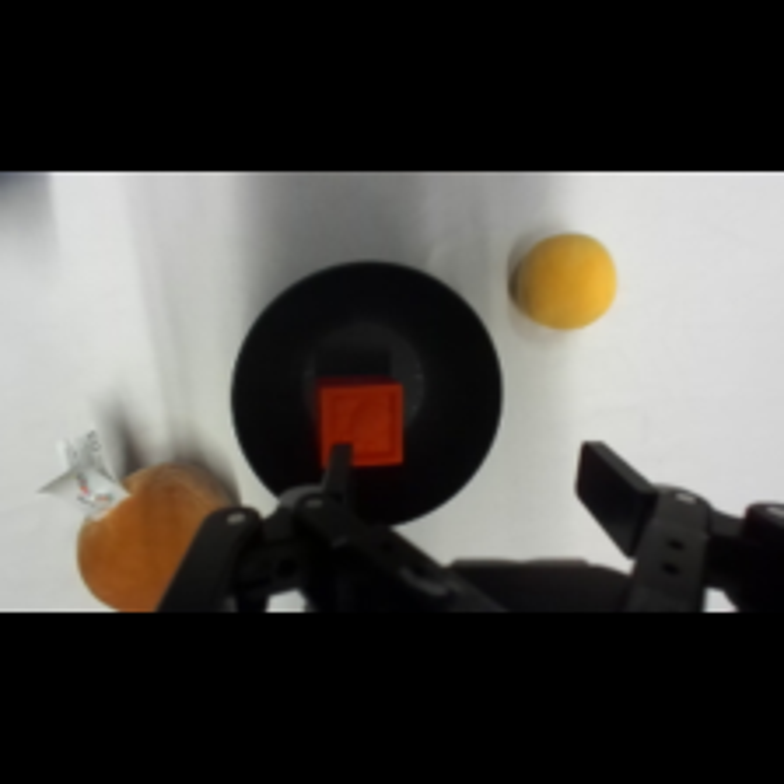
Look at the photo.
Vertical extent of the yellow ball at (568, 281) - 5.2 cm.
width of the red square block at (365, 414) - 5.1 cm.
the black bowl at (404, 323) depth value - 30.4 cm.
